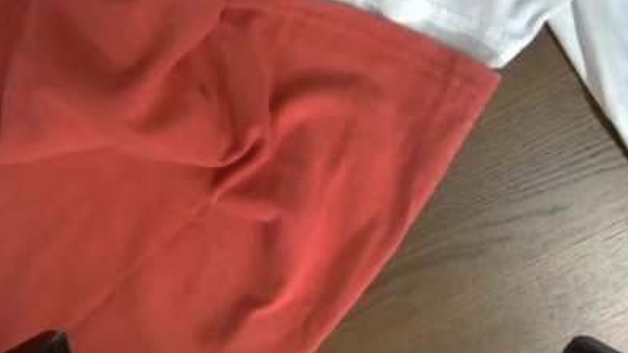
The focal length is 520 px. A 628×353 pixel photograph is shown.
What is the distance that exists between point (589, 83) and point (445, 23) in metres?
0.08

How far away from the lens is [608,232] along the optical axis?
285mm

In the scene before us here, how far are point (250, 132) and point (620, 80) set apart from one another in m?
0.19

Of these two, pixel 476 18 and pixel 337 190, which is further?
pixel 337 190

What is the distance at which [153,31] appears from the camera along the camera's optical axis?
0.860 feet

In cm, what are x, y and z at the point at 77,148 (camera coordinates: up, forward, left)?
(1.5, 27.7, 12.7)

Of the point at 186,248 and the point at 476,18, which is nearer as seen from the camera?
the point at 476,18

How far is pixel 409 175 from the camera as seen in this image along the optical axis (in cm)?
27.8

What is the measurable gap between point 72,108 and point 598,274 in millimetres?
304

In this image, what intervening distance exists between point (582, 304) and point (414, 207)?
0.378ft

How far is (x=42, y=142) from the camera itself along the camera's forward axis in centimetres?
27.6

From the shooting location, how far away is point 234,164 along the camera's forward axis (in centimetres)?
27.8

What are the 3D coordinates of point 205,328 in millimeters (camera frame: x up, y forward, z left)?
(-88, 300, 63)

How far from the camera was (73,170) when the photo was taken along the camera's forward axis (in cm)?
28.0

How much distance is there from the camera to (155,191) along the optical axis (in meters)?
0.28

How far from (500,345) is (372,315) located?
77 millimetres

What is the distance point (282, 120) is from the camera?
272 mm

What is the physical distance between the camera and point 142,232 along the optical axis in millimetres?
287

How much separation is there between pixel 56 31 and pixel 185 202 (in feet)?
0.36

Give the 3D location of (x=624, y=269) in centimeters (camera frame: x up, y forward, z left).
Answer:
(-5.3, 29.0, -17.5)
